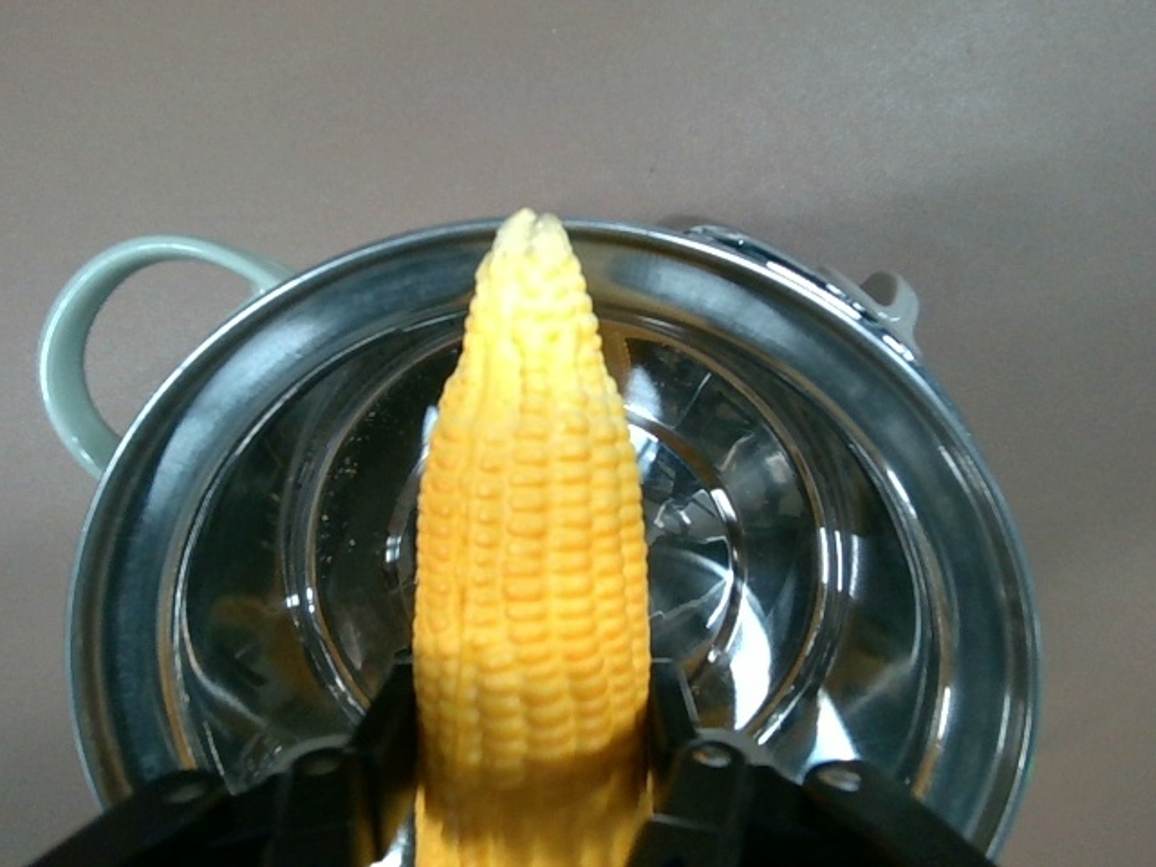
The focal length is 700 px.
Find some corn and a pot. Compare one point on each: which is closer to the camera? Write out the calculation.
Corn: pixel (531, 631), depth ≈ 12.9 cm
Pot: pixel (922, 622), depth ≈ 17.4 cm
Depths: 12.9 < 17.4
Closer to the camera: corn
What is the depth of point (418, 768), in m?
0.141
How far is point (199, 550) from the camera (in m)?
0.175
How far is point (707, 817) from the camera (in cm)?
9.4
